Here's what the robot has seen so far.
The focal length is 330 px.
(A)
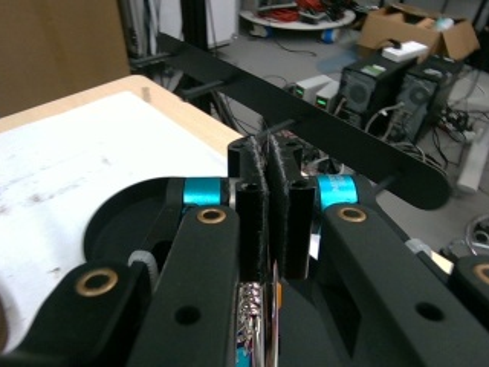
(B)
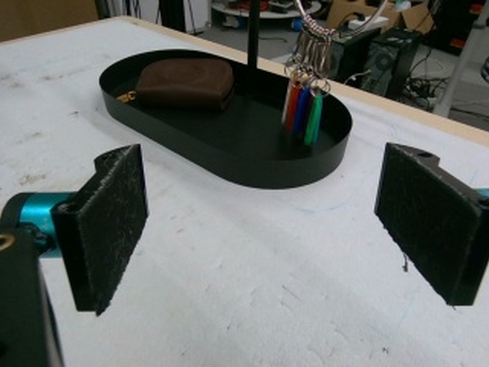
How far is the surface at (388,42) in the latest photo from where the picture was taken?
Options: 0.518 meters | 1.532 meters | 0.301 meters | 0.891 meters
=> 1.532 meters
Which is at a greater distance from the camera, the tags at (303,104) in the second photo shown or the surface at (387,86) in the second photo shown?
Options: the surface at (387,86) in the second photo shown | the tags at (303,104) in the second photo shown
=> the surface at (387,86) in the second photo shown
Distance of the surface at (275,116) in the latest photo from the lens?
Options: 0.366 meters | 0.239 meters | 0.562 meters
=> 0.366 meters
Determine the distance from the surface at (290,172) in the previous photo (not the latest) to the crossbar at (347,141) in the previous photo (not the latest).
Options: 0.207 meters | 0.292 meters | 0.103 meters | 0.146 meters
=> 0.103 meters
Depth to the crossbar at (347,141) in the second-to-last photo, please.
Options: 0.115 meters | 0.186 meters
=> 0.186 meters
